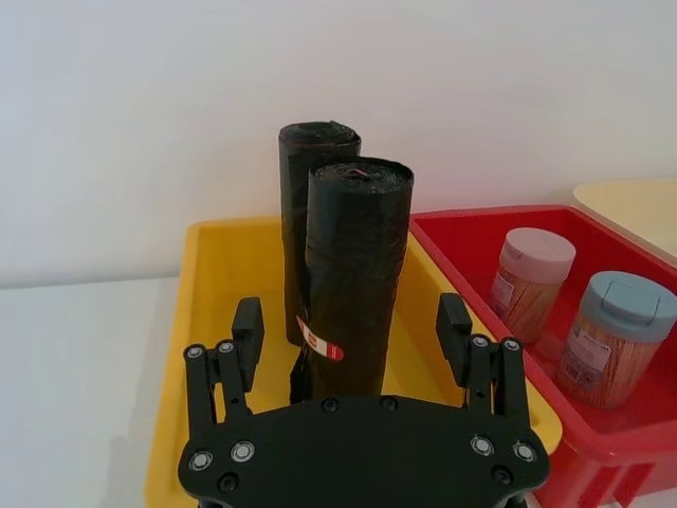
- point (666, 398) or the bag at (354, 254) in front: The bag at (354, 254)
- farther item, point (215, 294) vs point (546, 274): Point (215, 294)
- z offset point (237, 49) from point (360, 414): 0.205 metres
